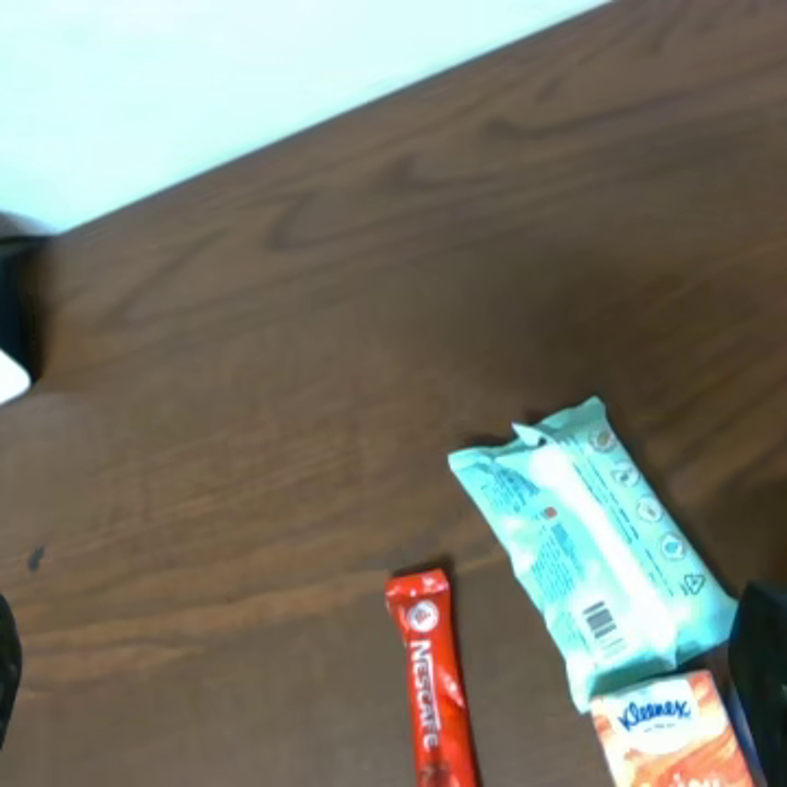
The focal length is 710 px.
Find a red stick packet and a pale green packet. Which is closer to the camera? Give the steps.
Red stick packet: pixel (418, 591), depth ≈ 36.5 cm
Pale green packet: pixel (637, 608), depth ≈ 31.9 cm
Compare the depths: 31.9 < 36.5
Closer to the camera: pale green packet
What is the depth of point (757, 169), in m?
0.411
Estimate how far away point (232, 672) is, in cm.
38.4
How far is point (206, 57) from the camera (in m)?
0.478
